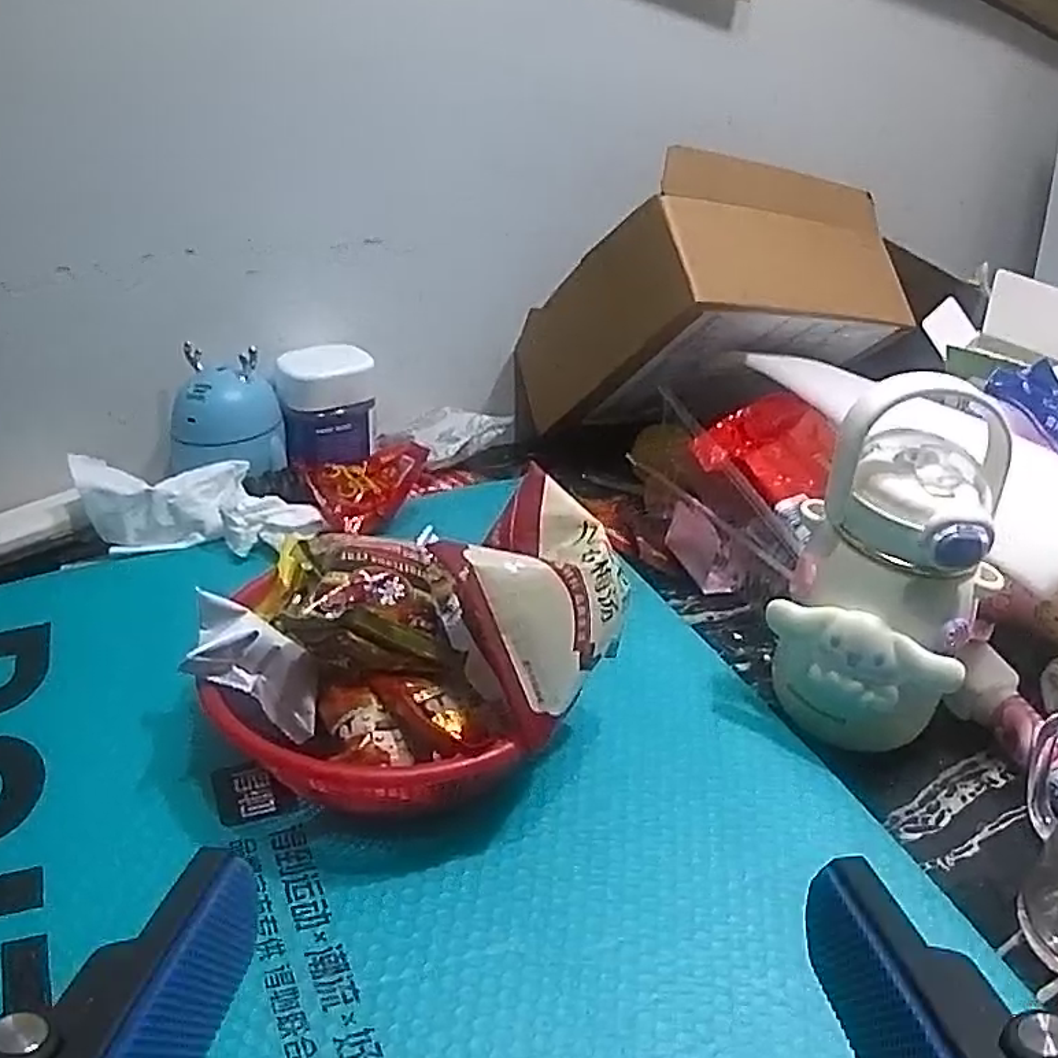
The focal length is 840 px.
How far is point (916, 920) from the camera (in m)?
0.326
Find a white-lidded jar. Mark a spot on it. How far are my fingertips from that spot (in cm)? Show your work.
Where the fingertips would meet: pixel (521, 855), depth ≈ 13.1 cm
White-lidded jar: pixel (325, 387), depth ≈ 57.3 cm
Ahead = object depth − fingertip depth = 57.3 − 13.1 = 44.2 cm
Right of the fingertips ≈ -14.1 cm
Down from the fingertips ≈ -21.3 cm
Straight-line distance = √(ahead² + right² + down²) = √(44.2² + (-14.1)² + (-21.3)²) = 51.1 cm
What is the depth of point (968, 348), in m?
0.584
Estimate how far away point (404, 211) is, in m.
0.585
